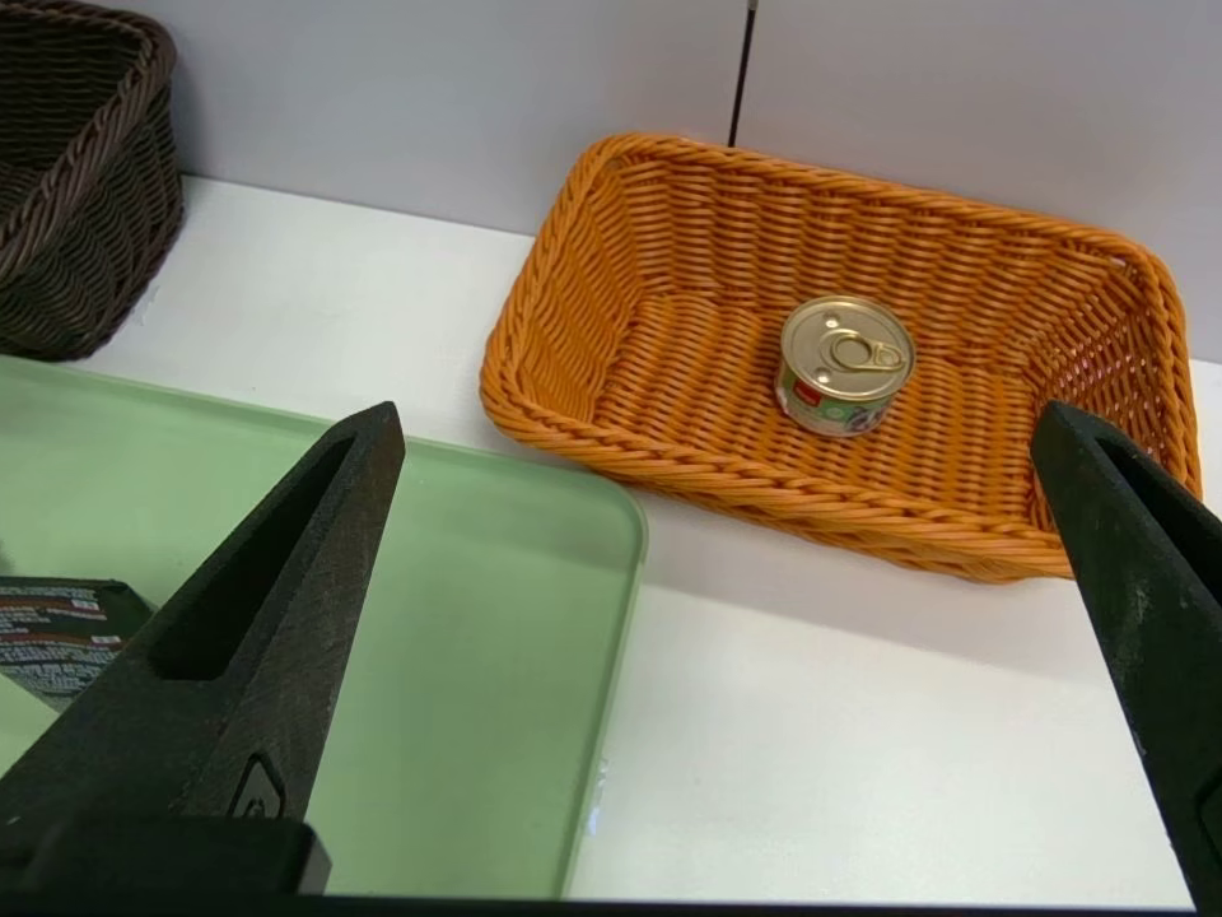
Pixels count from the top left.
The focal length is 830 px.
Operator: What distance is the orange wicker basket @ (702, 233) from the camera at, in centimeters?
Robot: 45 centimeters
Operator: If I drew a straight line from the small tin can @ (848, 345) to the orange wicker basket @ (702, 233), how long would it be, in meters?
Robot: 0.10 meters
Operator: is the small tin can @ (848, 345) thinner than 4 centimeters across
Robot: nope
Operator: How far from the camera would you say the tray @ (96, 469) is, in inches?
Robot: 16 inches
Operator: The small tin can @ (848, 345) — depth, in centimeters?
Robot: 42 centimeters
